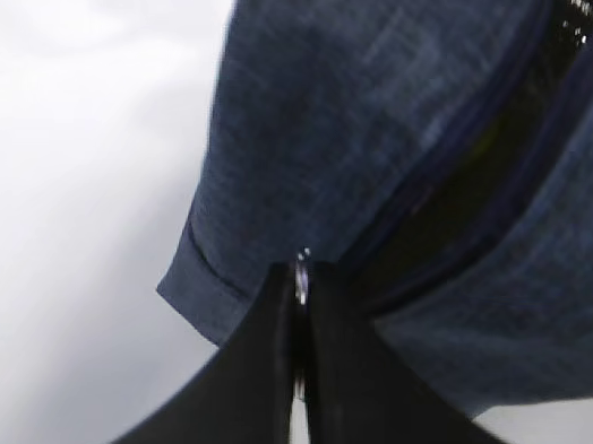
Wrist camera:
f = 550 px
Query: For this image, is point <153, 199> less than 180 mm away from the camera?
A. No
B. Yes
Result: A
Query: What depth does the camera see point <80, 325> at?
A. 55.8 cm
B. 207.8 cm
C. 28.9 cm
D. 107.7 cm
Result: C
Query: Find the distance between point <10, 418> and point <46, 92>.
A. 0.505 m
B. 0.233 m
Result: B
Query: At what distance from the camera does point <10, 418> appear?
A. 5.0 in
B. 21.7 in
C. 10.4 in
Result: C
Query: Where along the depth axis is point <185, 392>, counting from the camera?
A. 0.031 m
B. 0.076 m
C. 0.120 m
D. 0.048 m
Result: B
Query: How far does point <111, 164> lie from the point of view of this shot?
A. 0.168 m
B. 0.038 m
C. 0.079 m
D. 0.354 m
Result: D
